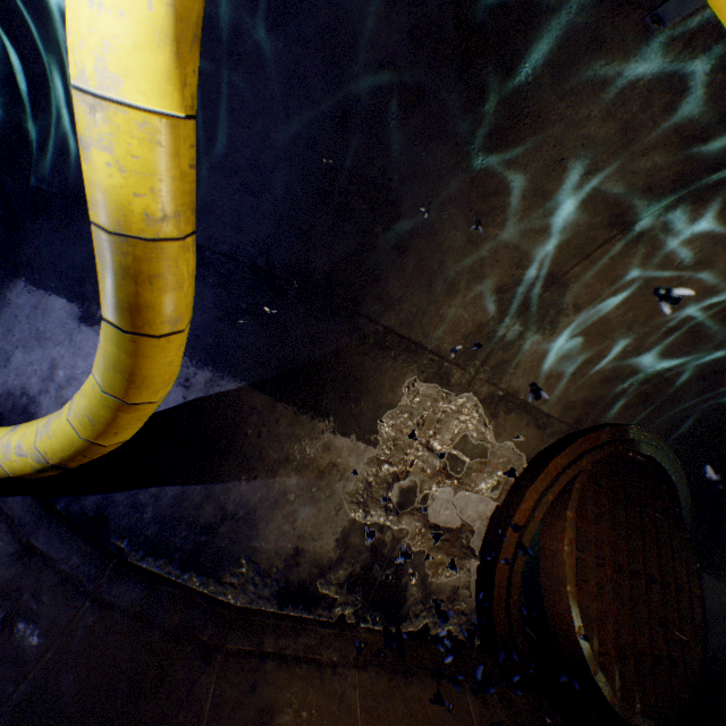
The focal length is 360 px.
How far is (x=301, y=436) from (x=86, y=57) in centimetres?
241

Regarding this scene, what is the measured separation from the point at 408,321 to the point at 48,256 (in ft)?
12.4

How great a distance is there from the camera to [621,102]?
199 centimetres

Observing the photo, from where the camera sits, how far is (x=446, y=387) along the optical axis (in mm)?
3299

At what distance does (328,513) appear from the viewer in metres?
3.09

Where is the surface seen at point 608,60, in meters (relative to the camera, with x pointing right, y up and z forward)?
(1.25, 1.54, 1.85)

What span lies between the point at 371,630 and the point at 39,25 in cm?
607

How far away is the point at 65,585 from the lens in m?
2.68

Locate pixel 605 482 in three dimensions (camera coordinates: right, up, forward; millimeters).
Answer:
(2624, -1297, 3934)

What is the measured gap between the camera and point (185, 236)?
172 cm

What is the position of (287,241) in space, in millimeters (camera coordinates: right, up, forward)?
(-585, 946, 2816)

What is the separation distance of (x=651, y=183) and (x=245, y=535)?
150 inches

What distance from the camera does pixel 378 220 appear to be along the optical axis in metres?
2.68

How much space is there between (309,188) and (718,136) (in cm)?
245

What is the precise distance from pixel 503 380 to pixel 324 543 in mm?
2183

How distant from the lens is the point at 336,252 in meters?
2.81

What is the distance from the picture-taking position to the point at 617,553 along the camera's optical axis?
12.6ft

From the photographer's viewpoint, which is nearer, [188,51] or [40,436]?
[188,51]

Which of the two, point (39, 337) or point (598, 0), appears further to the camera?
point (39, 337)

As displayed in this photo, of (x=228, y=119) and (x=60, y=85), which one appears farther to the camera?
(x=60, y=85)

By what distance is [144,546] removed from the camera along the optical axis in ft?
9.38

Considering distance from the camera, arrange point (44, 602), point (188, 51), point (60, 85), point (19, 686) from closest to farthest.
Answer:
point (188, 51) → point (19, 686) → point (44, 602) → point (60, 85)

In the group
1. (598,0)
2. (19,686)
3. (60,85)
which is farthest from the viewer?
(60,85)
